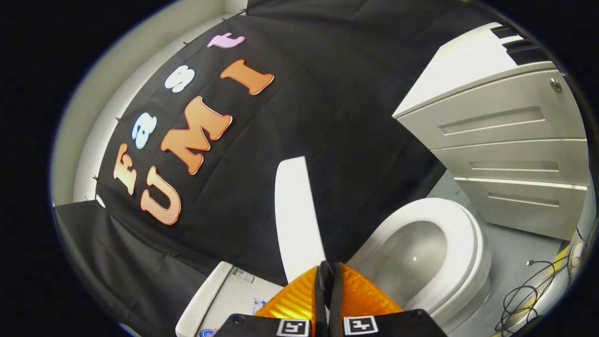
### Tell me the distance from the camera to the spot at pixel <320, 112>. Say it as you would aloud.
One hundred one centimetres

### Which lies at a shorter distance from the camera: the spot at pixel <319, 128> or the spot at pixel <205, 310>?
The spot at pixel <205, 310>

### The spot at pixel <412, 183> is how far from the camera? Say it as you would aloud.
One hundred two centimetres

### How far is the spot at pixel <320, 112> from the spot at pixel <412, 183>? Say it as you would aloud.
Seventy-three centimetres

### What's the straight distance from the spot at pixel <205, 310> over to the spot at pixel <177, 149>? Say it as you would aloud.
Ninety-four centimetres

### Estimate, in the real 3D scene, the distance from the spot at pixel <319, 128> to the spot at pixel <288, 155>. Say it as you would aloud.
Twenty-four centimetres

